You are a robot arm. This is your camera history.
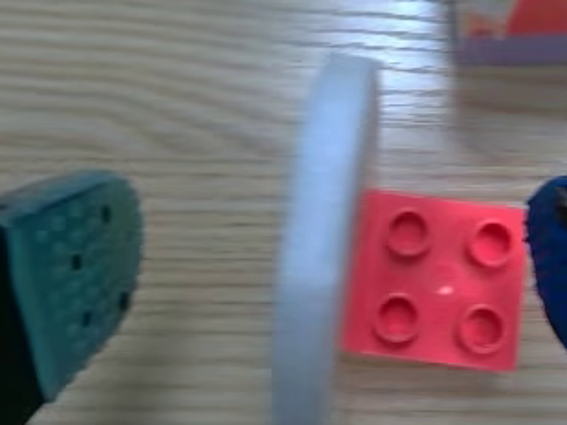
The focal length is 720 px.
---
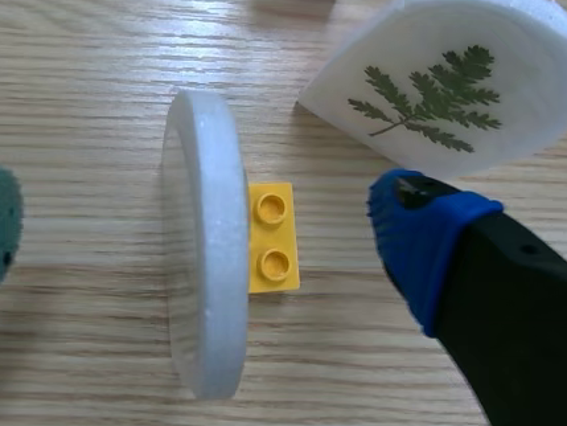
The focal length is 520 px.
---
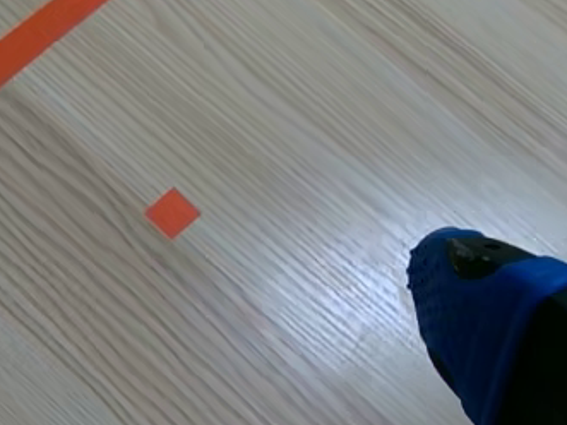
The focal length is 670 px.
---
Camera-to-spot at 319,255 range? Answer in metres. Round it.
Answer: 0.33
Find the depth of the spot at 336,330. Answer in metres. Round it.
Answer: 0.32
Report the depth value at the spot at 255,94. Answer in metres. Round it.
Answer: 0.36
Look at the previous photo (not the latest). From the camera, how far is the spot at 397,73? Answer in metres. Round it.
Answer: 0.13
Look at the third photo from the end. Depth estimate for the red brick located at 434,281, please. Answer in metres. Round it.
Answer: 0.14
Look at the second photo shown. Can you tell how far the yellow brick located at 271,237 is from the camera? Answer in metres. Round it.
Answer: 0.16
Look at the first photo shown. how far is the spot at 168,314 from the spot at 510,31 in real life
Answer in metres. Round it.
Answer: 0.10
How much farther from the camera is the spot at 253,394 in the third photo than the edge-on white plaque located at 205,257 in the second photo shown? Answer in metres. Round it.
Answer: 0.21
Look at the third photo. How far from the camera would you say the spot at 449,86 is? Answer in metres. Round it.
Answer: 0.39
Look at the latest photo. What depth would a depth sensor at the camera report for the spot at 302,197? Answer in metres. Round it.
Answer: 0.34
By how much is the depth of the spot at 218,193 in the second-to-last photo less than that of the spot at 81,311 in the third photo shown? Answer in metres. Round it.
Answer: 0.21
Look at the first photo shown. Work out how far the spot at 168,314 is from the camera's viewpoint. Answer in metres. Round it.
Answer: 0.17
